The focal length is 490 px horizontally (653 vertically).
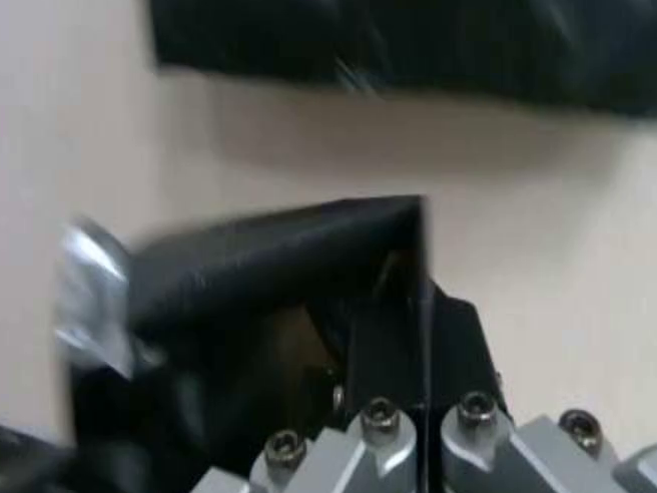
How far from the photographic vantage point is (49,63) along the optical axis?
39.1cm

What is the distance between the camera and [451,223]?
0.336 meters

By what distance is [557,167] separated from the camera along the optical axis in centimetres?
30.0

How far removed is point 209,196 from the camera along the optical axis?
15.35 inches

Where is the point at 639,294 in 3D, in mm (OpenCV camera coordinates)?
(212, 24, 311)

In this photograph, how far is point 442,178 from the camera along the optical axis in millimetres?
327

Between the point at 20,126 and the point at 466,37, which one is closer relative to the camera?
the point at 466,37

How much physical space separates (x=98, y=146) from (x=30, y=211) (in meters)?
0.101

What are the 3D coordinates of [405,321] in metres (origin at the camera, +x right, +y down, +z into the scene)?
(0.018, 0.013, 0.115)

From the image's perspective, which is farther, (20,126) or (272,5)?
(20,126)

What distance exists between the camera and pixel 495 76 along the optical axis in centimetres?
24.4

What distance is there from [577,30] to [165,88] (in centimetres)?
28.0

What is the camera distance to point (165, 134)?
1.251ft

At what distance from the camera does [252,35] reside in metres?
0.257

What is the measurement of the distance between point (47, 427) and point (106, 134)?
0.299 meters

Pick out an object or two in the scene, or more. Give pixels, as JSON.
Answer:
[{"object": "thin film", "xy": [290, 272]}]

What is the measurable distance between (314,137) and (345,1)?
112mm
